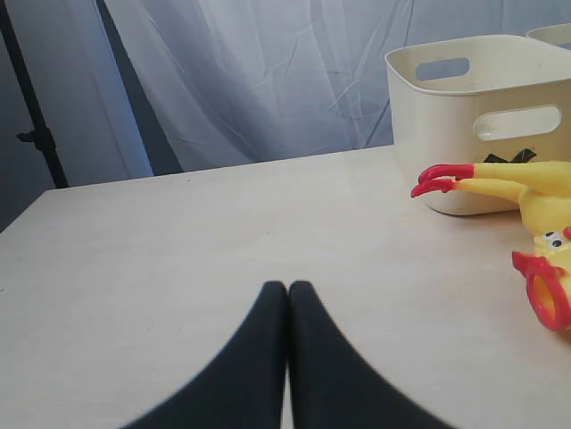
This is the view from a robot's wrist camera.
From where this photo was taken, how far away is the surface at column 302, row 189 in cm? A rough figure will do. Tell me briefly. 60 cm from the camera.
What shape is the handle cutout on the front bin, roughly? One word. Oval
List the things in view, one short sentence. A pale table, a rubber chicken, cream bins, a grey curtain, a black pole and the dark gripper tips.
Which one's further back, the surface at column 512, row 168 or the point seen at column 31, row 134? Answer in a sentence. The point seen at column 31, row 134 sits farther back.
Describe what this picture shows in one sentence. A dark gripper points over a mostly empty pale tabletop, with a yellow and red rubber chicken toy and cream bins on the right and a grey curtain behind.
